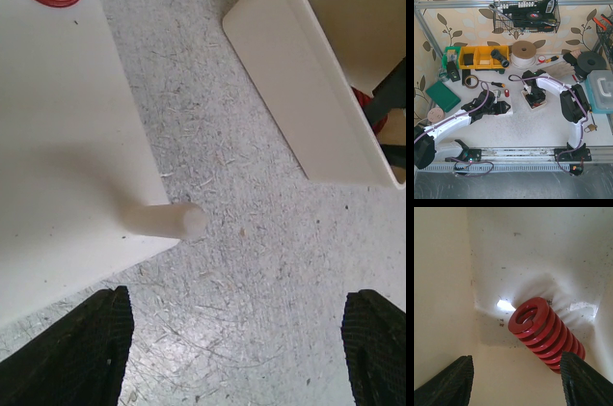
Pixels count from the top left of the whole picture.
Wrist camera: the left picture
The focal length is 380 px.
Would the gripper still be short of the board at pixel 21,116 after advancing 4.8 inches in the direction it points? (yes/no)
No.
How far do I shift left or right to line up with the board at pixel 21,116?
95 millimetres to the left.
